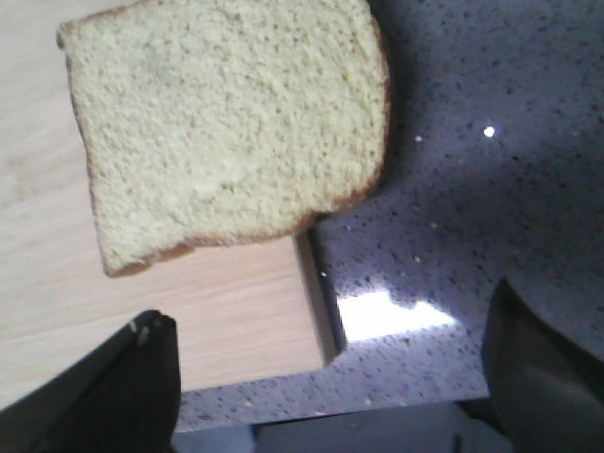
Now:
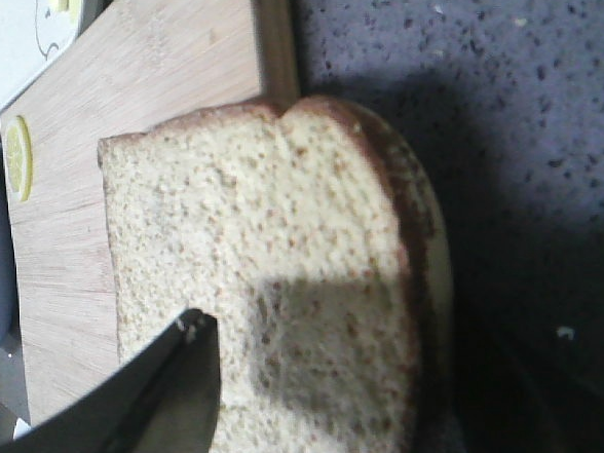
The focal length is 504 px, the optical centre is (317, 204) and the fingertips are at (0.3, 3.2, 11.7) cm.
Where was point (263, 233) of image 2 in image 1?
[270, 41]
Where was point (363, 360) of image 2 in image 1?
[354, 90]
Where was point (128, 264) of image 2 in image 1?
[107, 121]
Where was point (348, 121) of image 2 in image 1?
out of view
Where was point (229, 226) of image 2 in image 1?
[237, 46]
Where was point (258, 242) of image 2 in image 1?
[266, 49]
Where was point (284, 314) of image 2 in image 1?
[294, 87]
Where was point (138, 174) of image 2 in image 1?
[119, 40]
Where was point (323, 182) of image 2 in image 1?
out of view
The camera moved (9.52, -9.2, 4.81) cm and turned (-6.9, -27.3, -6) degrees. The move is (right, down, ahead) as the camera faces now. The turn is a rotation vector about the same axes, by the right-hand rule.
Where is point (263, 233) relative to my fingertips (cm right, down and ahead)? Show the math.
Match in image 1: (270, 41)
Lens distortion: small
Without the rotation = (270, 41) rotated by (6.9, 27.3, 6) degrees = (549, -38)
Disparity in x = 549 - 263 = 286 px
Pixels from centre = 549 - 317 = 232 px
Depth = (focal length * move right - pixels from centre * move ahead) / disparity = (504 * 9.52 - 232 * 4.81) / 286 = (4798.08 - 1115.92) / 286 = 3682.16 / 286 = 12.9 cm
Right of the camera = (x - centre x) * depth / focal length = (263 - 317) * 12.9 / 504 = -1.4 cm
Down from the camera = (y - centre y) * depth / focal length = (233 - 204) * 12.9 / 504 = 0.7 cm
From the fingertips = (right, down, depth) - fingertips = (-1.4, 0.7, 12.9) - (0.3, 3.2, 11.7) = (-1.7, -2.5, 1.2) cm
Is that point where the fingertips would close? no
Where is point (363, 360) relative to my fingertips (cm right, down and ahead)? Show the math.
Match in image 1: (354, 90)
Lens distortion: small
Without the rotation = (354, 90) rotated by (6.9, 27.3, 6) degrees = (653, 16)
Disparity in y = 16 - 360 = -344 px
Pixels from centre = 16 - 204 = -188 px
Depth = (focal length * move down - pixels from centre * move ahead) / disparity = (504 * (-9.2) - (-188) * 4.81) / (-344) = (-4636.8 - (-904.28)) / (-344) = -3732.52 / (-344) = 10.9 cm
Right of the camera = (x - centre x) * depth / focal length = (363 - 317) * 10.9 / 504 = 1.0 cm
Down from the camera = (y - centre y) * depth / focal length = (360 - 204) * 10.9 / 504 = 3.4 cm
From the fingertips = (right, down, depth) - fingertips = (1.0, 3.4, 10.9) - (0.3, 3.2, 11.7) = (0.7, 0.2, -0.8) cm
Is that point where the fingertips would close? yes
